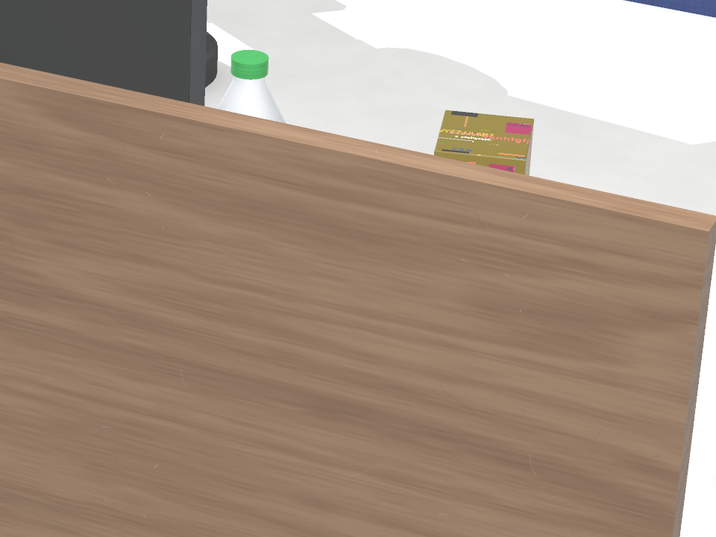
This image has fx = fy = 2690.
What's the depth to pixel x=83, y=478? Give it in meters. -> The depth is 1.62 m.
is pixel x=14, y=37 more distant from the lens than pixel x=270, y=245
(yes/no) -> yes
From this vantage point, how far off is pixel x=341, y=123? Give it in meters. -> It's about 2.52 m away.
